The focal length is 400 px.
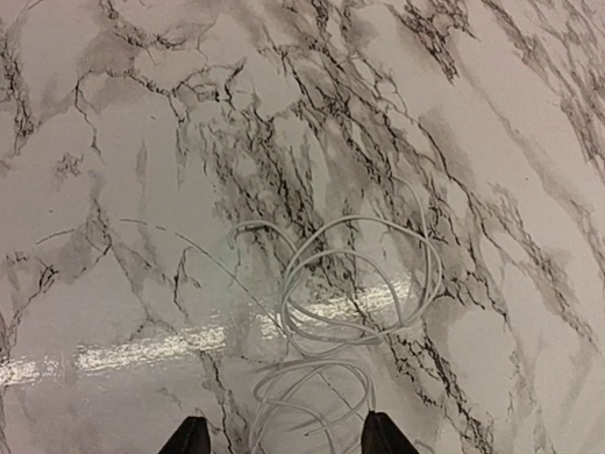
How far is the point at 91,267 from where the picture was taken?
176mm

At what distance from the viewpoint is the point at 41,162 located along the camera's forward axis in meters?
0.186

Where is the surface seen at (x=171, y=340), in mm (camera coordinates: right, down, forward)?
(-60, 52, 173)

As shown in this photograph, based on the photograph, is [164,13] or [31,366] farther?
[164,13]

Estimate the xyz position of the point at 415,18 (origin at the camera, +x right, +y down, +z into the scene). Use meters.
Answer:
(0.081, -0.147, 0.251)

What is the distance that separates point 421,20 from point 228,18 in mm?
134

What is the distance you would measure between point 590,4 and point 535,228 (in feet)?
1.022

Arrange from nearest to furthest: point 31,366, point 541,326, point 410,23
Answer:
1. point 31,366
2. point 541,326
3. point 410,23

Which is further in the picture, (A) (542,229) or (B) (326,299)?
(A) (542,229)

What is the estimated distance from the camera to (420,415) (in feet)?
0.592

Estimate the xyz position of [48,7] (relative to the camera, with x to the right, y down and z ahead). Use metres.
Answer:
(-0.177, -0.156, 0.214)

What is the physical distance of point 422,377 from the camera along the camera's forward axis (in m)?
0.186

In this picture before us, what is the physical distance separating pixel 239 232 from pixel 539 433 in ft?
0.677

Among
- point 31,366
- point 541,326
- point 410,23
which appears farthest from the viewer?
point 410,23

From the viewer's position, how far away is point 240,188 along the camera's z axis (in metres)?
0.198

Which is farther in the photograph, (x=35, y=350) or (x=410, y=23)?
(x=410, y=23)

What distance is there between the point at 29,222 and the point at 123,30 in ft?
0.431

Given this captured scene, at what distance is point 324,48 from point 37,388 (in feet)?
0.812

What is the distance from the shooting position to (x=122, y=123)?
198 millimetres

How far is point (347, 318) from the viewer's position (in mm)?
188

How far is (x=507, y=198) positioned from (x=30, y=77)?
11.92 inches

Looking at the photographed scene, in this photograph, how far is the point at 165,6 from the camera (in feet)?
0.736

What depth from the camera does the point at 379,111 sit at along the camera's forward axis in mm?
223
